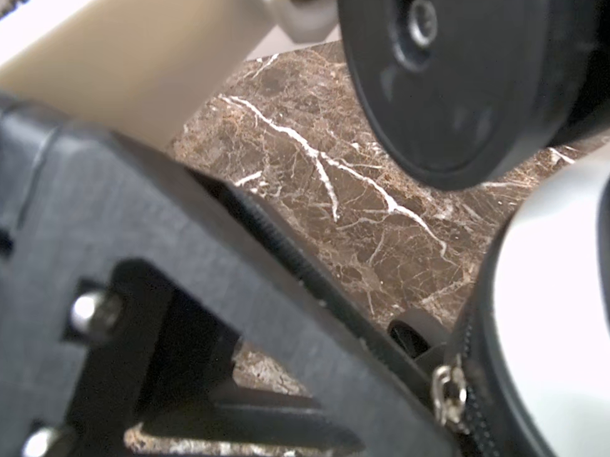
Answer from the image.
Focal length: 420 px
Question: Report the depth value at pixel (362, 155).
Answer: The range from the camera to pixel (362, 155) is 37.9 cm.

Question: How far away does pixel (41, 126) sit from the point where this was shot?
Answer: The distance from the camera to pixel (41, 126) is 7.2 cm.

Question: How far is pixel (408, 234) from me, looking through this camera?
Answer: The depth of pixel (408, 234) is 30.0 cm.

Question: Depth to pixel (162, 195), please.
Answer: The camera is separated from pixel (162, 195) by 6.9 cm.

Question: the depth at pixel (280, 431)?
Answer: The distance from the camera to pixel (280, 431) comes out to 10.9 cm.

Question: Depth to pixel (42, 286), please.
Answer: The distance from the camera to pixel (42, 286) comes out to 6.9 cm.

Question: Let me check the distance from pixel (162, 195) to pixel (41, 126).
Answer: The vector from pixel (162, 195) to pixel (41, 126) has a length of 2.0 cm.

